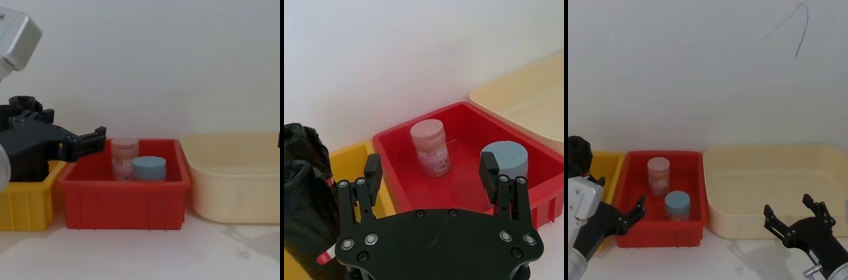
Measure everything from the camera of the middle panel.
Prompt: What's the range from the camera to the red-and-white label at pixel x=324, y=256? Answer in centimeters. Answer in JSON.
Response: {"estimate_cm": 18.1}

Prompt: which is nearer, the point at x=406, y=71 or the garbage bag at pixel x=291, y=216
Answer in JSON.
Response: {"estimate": "garbage bag at pixel x=291, y=216"}

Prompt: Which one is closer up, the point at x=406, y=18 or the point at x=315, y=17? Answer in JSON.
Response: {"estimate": "point at x=315, y=17"}

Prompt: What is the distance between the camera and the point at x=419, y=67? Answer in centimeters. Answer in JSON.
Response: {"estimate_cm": 39.2}

